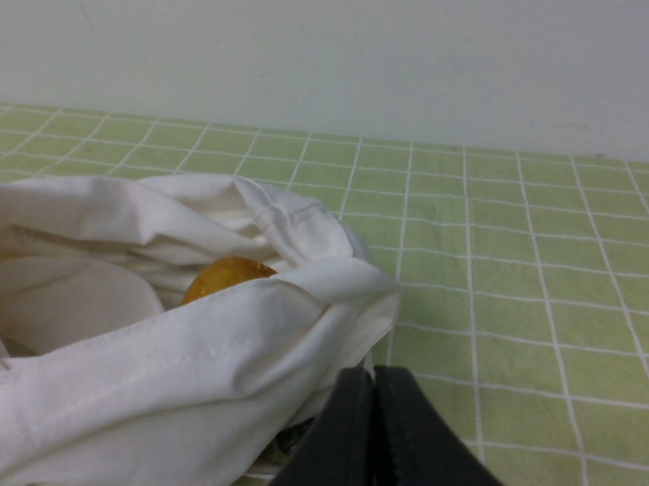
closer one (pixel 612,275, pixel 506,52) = pixel 612,275
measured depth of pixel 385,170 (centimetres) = 57.3
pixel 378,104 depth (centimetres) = 60.5
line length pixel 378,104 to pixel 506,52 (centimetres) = 12.8
